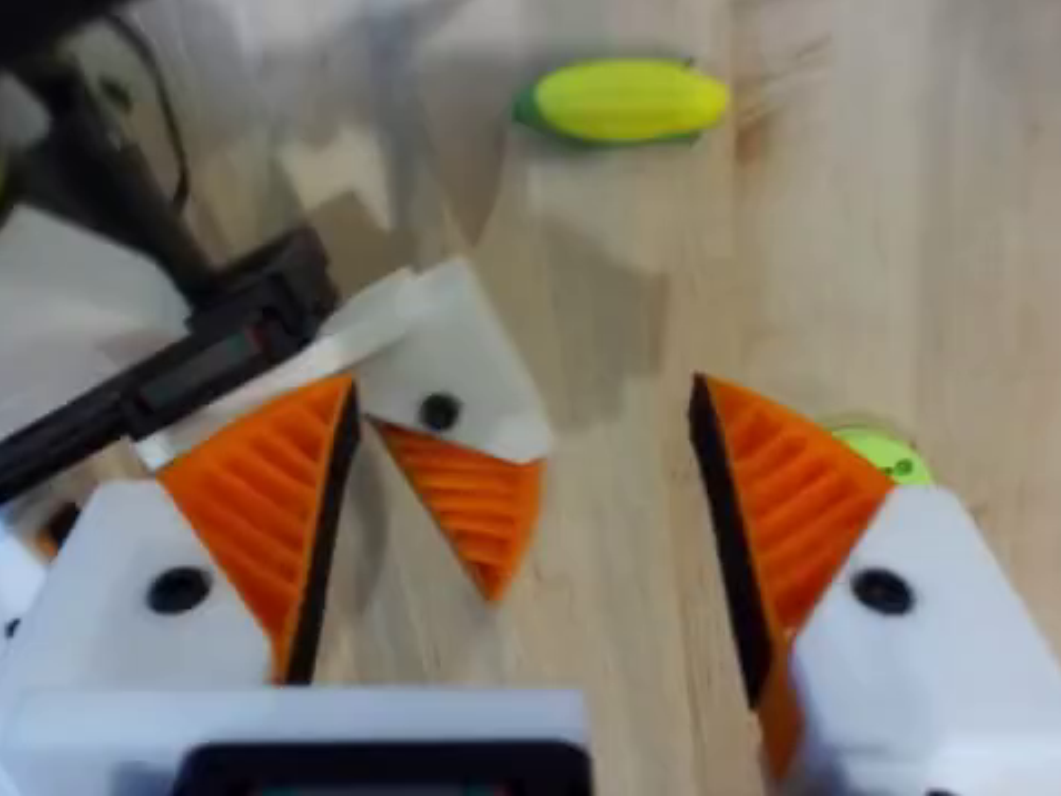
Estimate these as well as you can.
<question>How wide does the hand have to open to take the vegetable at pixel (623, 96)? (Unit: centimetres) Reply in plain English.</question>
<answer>Close to 3.4 cm.</answer>
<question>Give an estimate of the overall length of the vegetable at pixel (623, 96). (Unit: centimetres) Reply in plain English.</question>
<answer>Best guess, 8.9 cm.</answer>
